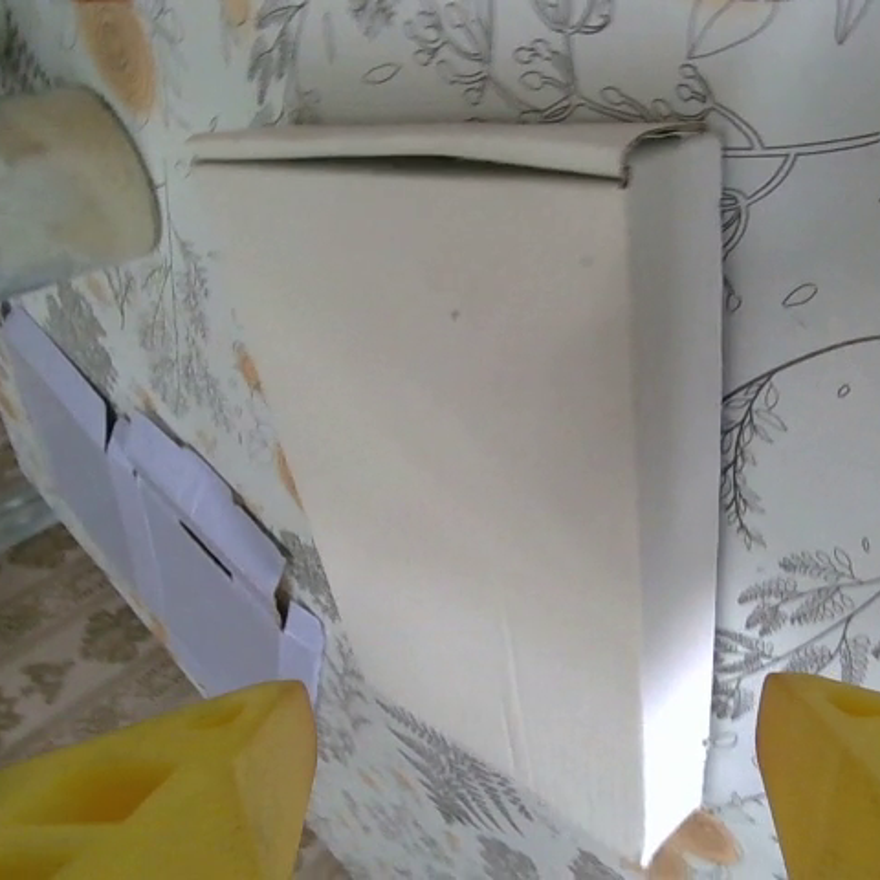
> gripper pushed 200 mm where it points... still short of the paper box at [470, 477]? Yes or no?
No.
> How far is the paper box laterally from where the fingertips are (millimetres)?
14 mm left.
